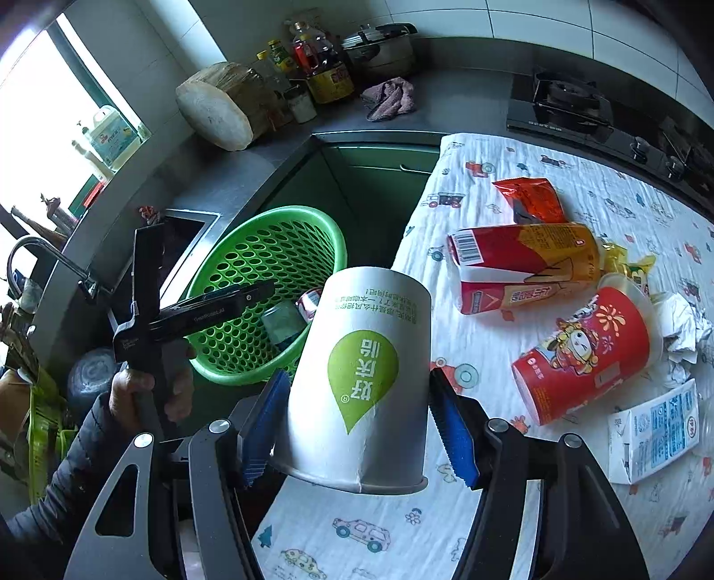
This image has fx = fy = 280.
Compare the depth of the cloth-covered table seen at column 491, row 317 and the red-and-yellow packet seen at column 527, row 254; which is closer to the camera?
The red-and-yellow packet.

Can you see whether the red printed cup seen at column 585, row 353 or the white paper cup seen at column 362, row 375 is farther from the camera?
The red printed cup.

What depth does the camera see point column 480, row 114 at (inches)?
16.8 in.

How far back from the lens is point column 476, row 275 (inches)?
7.5 in.

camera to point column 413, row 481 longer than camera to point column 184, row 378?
No.

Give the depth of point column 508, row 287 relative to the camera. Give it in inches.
7.5 in.

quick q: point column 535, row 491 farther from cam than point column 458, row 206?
No.

